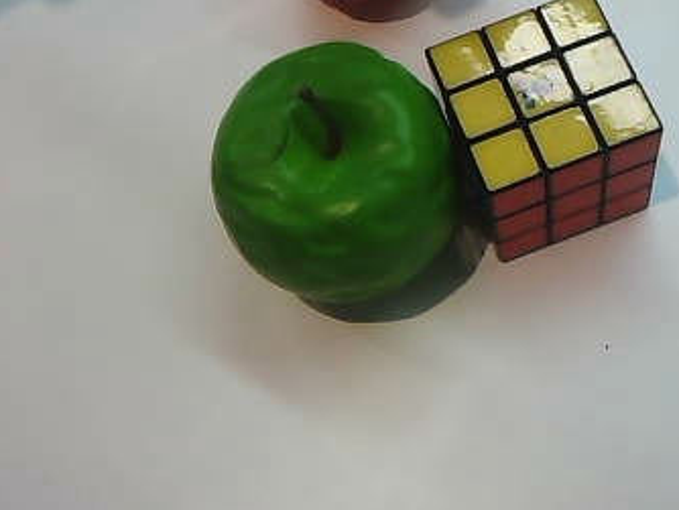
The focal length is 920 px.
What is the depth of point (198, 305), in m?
0.333
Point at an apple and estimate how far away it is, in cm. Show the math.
Position in the image: (336, 196)
Edges: (294, 54), (375, 297)
Apparent size = √((375 − 294)² + (297 − 54)²) = 256 px
True size ≈ 7.9 cm
Distance = focal length × true size ÷ apparent size = 920 × 7.9 ÷ 256 = 28.4 cm
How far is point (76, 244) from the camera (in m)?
0.347
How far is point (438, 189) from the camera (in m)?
0.280
